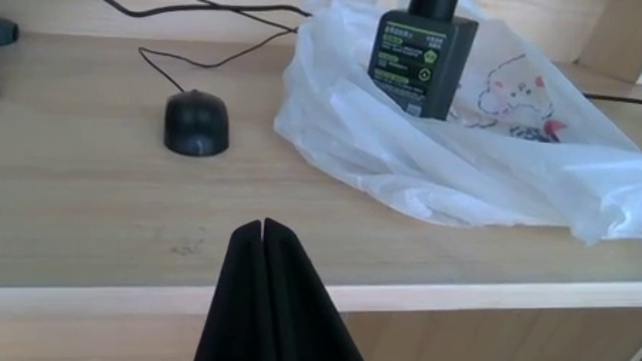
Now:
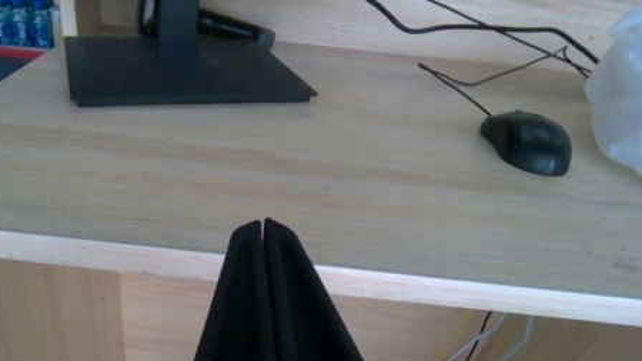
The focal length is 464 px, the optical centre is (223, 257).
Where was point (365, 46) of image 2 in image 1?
[122, 35]
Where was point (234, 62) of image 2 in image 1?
out of view
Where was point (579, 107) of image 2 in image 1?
hidden
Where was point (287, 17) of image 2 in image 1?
[33, 10]
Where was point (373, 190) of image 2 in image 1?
out of view
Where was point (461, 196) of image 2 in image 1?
[63, 183]
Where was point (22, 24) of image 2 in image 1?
out of view
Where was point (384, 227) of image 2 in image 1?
out of view
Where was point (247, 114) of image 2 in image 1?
out of view
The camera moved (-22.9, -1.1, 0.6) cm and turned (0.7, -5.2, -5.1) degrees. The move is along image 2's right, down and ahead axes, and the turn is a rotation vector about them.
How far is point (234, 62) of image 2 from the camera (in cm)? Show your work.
Match in image 1: out of view, so can't triangulate
Estimated depth: about 45.1 cm
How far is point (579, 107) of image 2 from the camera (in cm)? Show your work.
Match in image 1: hidden, so can't triangulate
Estimated depth: about 47.8 cm
